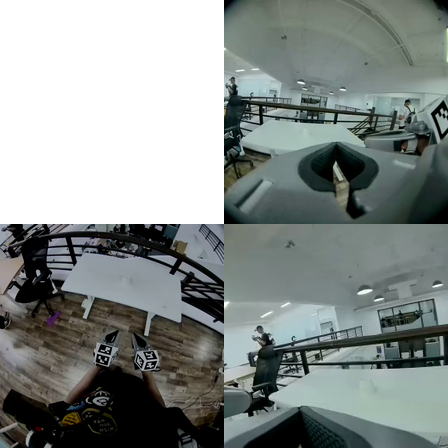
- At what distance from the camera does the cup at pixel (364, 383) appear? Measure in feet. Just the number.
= 2.2
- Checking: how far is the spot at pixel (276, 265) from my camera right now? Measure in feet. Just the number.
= 9.3
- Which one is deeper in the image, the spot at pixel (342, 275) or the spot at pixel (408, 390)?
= spot at pixel (342, 275)
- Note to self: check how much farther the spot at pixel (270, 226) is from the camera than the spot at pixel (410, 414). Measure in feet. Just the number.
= 5.1
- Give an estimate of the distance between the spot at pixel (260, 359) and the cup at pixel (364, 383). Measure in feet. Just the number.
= 5.2
